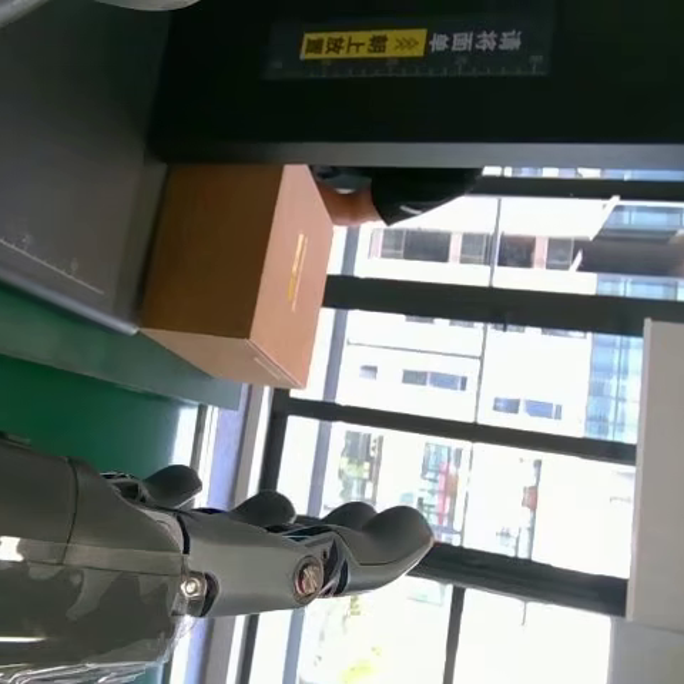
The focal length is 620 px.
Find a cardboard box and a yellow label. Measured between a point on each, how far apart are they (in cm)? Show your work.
Cardboard box: at (234, 284), depth ≈ 52.0 cm
Yellow label: at (394, 43), depth ≈ 44.3 cm
Gap in the image plane ≈ 20.5 cm
Depth gap = 52.0 - 44.3 = 7.7 cm
Straight-line distance = √(gap in the image plane² + depth gap²) = √(20.5² + 7.7²) = 21.9 cm
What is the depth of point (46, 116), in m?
0.384
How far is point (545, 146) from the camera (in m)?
0.407
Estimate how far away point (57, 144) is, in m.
0.397
